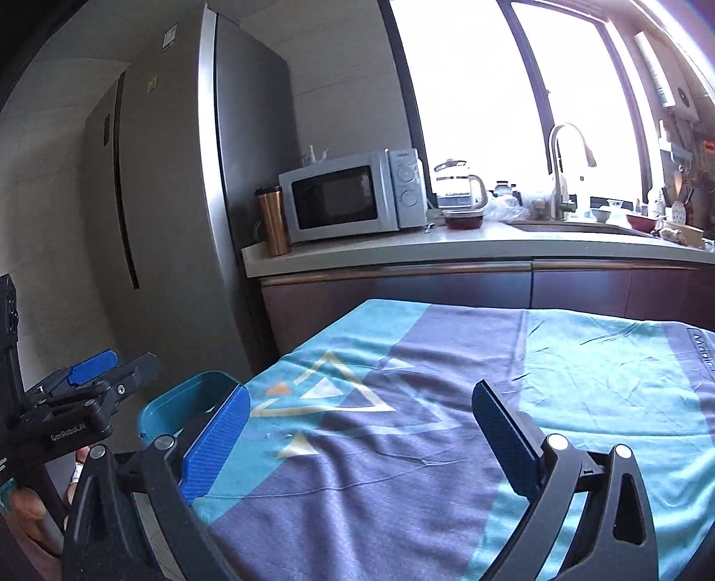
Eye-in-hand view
depth from camera for pixel 196,140
A rough figure will do. Reply in plain English.
=> Maybe 0.53 meters.
What's the camera's distance to pixel 488,506? A rough figure will do. Reply in plain English.
=> It's roughly 0.14 meters from the lens.
I'm wondering how far pixel 266,433 is from pixel 310,415. A rough figure will do. Reply in plain English.
=> About 0.05 meters, straight-line.
Along the viewing direction, how far away is pixel 310,415? A rough figure will do. Reply in plain English.
=> About 0.26 meters from the camera.
How much distance separates the camera from pixel 517,313? A rough figure will do. Reply in plain English.
=> Estimated at 0.38 meters.
Give me the range from the camera to pixel 266,433. A rough figure will do. Reply in plain English.
=> Roughly 0.24 meters from the viewpoint.
Along the viewing direction, how far away is pixel 173,114? A rough figure will do. Reply in plain English.
=> Roughly 0.50 meters.
From where this photo was taken, how far away is pixel 422,134? A rough figure will do. Reply in plain English.
=> It's roughly 1.05 meters from the lens.
